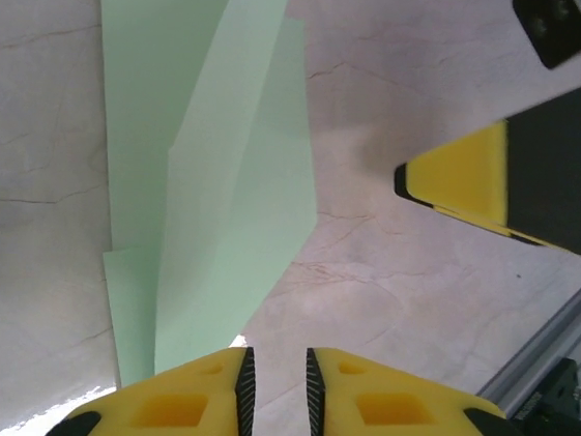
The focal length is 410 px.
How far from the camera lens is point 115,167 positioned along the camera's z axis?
146mm

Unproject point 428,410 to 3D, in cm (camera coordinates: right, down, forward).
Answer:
(2.1, 3.0, 6.4)

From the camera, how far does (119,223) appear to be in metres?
0.15

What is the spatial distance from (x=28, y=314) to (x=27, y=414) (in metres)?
0.03

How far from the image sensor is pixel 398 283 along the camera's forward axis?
251 millimetres

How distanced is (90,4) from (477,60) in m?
0.27

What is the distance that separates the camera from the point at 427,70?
0.26 meters

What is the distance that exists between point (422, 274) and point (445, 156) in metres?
0.13

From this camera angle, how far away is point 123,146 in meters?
0.15

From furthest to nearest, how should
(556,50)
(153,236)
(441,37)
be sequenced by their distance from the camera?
(441,37), (556,50), (153,236)

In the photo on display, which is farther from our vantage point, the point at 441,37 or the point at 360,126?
the point at 441,37

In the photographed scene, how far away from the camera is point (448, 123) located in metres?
0.28

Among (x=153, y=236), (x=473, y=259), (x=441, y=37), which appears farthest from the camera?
(x=473, y=259)

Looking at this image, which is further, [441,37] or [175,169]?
[441,37]

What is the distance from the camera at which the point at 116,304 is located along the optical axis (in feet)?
0.48

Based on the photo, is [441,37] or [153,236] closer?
[153,236]

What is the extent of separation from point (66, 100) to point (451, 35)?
25.2 cm

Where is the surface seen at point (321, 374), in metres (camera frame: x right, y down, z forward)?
(0.006, 0.029, 0.075)

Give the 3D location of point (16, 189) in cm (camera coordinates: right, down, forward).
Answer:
(-8.8, -0.9, 12.7)

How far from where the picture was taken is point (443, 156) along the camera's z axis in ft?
0.49

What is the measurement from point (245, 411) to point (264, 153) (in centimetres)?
12.5

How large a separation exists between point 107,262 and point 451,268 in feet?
0.75

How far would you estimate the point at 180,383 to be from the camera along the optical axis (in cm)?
7.1
